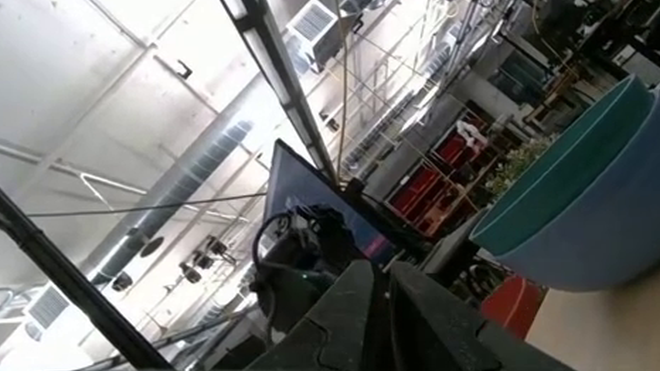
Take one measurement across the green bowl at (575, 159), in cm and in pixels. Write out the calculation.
True span ≈ 13.2 cm
Edge pixels: (487, 248), (646, 89)
Span in pixels = sqrt((646 - 487)^2 + (248 - 89)^2) = 225 px
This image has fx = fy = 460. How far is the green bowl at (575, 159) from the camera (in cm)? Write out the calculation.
Distance from the camera = focal length * true span / span in pixels = 460 * 13.2 / 225 = 27.0 cm
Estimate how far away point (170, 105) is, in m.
3.447
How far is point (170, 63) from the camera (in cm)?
309.5
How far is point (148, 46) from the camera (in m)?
2.855
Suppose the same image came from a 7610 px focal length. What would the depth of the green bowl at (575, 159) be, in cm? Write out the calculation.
Distance from the camera = focal length * true span / span in pixels = 7610 * 13.2 / 225 = 446.5 cm
